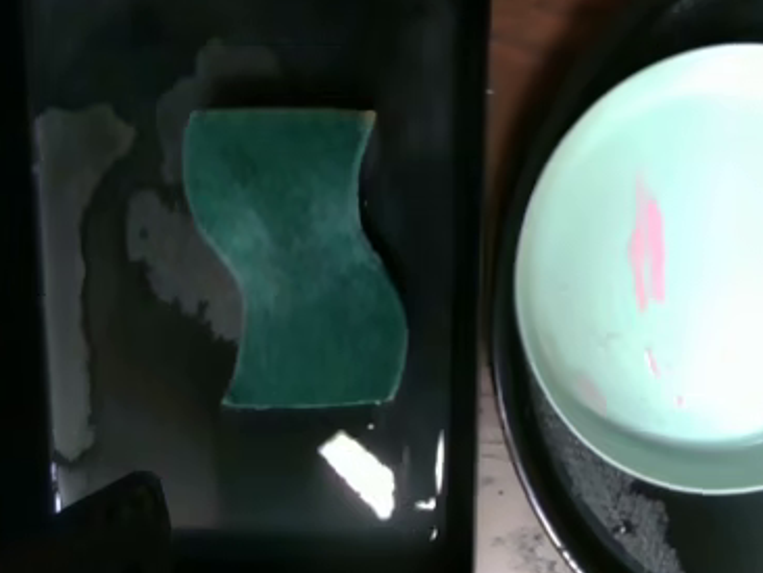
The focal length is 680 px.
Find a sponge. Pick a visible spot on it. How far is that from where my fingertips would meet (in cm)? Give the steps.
Where the fingertips would meet: pixel (465, 511), depth ≈ 9.5 cm
Sponge: pixel (272, 159), depth ≈ 24.6 cm
Forward = object depth - fingertip depth = 24.6 - 9.5 = 15.1 cm
Right of the fingertips ≈ -7.2 cm
Down from the fingertips ≈ -7.5 cm
Straight-line distance = √(forward² + right² + down²) = √(15.1² + (-7.2)² + (-7.5)²) = 18.3 cm
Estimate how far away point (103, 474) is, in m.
0.289
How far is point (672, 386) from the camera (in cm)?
30.2
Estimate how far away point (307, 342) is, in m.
0.260
